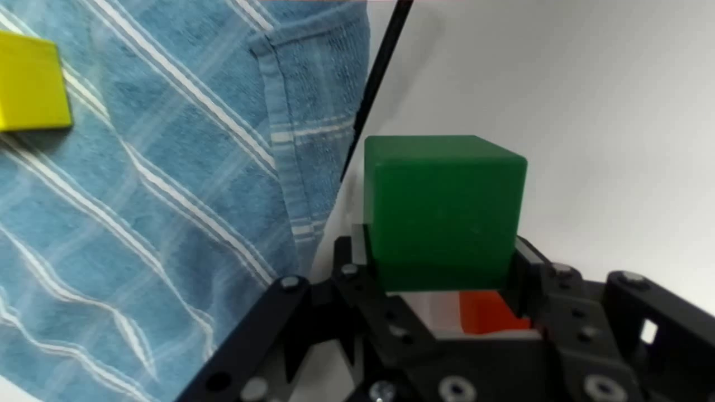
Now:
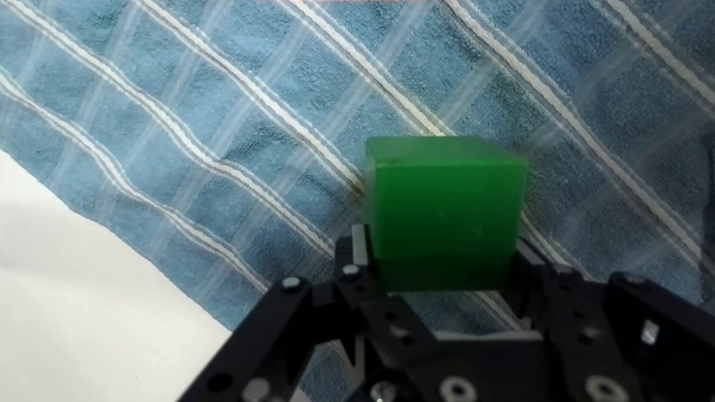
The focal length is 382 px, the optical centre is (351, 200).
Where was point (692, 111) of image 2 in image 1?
[235, 22]
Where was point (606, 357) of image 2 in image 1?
on the gripper
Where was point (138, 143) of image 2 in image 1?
out of view
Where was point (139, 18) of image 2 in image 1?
out of view
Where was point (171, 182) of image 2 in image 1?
out of view
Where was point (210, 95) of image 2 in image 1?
out of view
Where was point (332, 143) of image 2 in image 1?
out of view
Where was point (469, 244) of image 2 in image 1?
moved
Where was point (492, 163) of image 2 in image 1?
moved
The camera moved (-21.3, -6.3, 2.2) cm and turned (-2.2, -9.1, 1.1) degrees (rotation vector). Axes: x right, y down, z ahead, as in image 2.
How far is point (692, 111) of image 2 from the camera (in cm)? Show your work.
In image 1: (235, 22)
Lens distortion: small
Without the rotation = (235, 22) rotated by (2.2, 9.1, -1.1) degrees = (294, 12)
Shift in x = 294 - 692 = -398 px
Pixels from centre = 294 - 351 = -57 px
Depth = (focal length * move right - pixels from centre * move ahead) / shift = (382 * (-21.3) - (-57) * 2.2) / (-398) = (-8136.6 - (-125.4)) / (-398) = -8011.2 / (-398) = 20.1 cm
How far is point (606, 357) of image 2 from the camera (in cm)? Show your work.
In image 1: it moves with the camera, so can't triangulate
Depth by eye: about 7.8 cm
